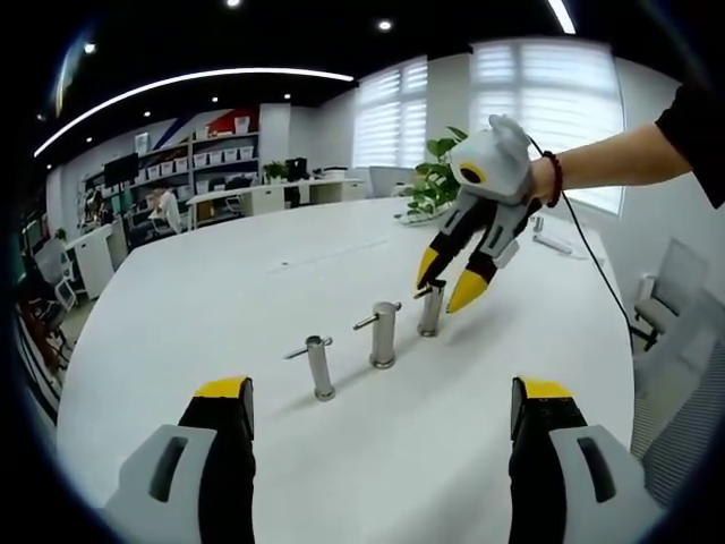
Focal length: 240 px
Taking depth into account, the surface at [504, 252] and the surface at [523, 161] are 9 cm apart.
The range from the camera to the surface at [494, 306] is 33 cm.
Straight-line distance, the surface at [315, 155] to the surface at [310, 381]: 606 cm.
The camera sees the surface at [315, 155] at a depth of 525 cm.
